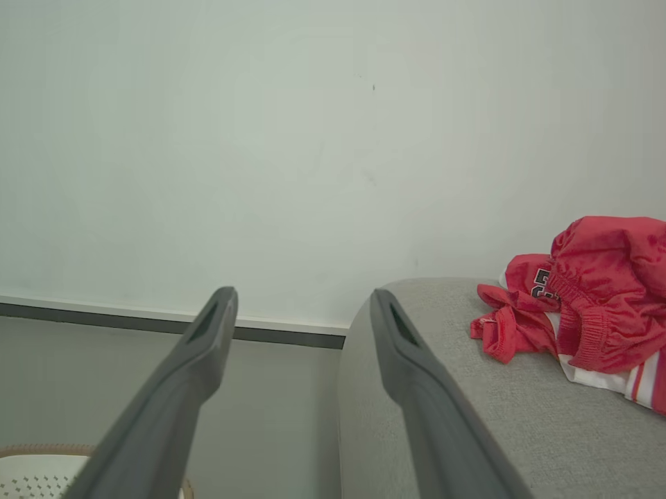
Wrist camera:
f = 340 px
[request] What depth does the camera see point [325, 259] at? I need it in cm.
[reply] approximately 76.8 centimeters
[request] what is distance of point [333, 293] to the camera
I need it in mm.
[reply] approximately 802 millimeters
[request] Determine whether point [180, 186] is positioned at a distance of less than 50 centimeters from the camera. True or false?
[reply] false
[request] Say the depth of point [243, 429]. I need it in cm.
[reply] approximately 60.9 centimeters
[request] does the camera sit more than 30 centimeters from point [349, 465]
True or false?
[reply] true
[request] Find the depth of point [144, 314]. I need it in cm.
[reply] approximately 80.1 centimeters
